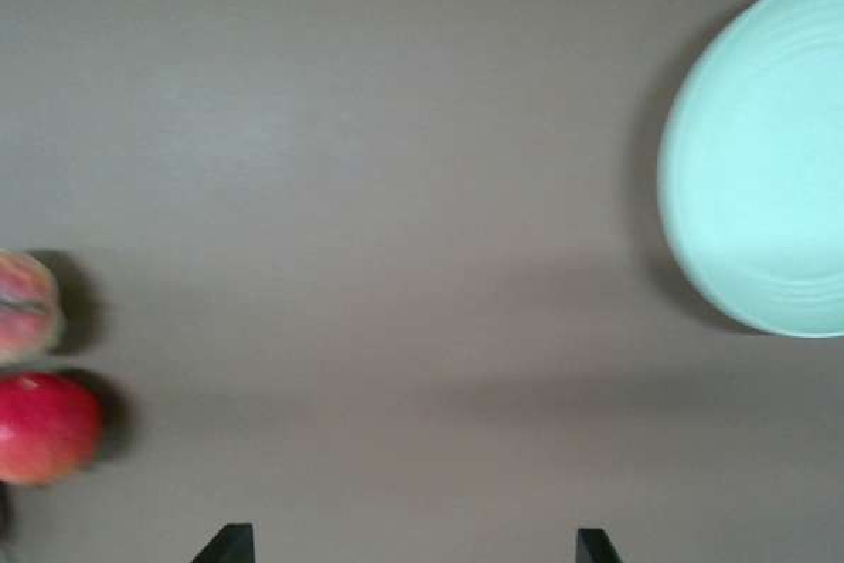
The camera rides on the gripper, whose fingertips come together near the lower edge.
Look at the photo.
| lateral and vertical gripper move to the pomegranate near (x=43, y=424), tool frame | 270 millimeters left; 22 millimeters down. |
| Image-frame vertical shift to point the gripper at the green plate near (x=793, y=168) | Up. |
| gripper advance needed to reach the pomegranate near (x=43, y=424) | 209 millimeters. |
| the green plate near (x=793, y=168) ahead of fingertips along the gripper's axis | 215 millimeters. |
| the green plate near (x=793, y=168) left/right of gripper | Right. |
